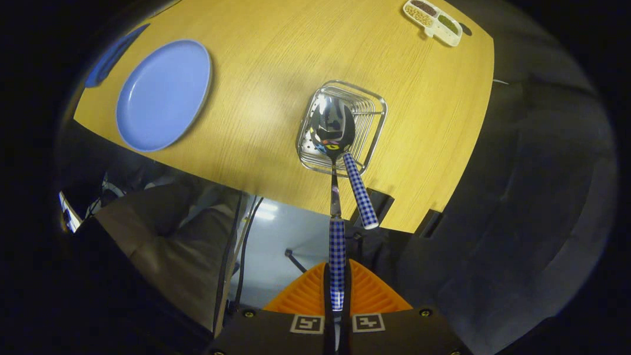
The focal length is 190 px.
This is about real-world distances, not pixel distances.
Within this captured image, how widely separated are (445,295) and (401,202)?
2.066ft

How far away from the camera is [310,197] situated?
1.048 feet

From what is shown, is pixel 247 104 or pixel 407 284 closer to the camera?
pixel 247 104

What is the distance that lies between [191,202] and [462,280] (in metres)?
1.101

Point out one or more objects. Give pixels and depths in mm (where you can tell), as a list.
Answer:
- checked-handled steel spoon (340, 139)
- wooden bench (287, 51): 229 mm
- steel utensil (335, 245): 129 mm
- round blue plate (163, 93)

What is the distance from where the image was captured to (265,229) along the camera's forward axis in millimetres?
1222

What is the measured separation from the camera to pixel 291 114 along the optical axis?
268mm

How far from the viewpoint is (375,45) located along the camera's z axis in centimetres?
23.8

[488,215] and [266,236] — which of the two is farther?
[266,236]

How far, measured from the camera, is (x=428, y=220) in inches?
14.36

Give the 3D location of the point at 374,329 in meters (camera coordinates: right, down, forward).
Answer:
(0.020, 0.068, 0.049)

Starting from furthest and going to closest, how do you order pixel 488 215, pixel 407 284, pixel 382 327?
pixel 407 284, pixel 488 215, pixel 382 327

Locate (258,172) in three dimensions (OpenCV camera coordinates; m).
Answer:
(-0.089, -0.009, 0.291)

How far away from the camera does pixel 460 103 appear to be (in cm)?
29.1

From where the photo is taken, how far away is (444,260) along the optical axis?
60.4 centimetres

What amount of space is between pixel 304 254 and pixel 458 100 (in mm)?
1343

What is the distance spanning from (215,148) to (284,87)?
14.5 cm

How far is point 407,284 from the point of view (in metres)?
0.732
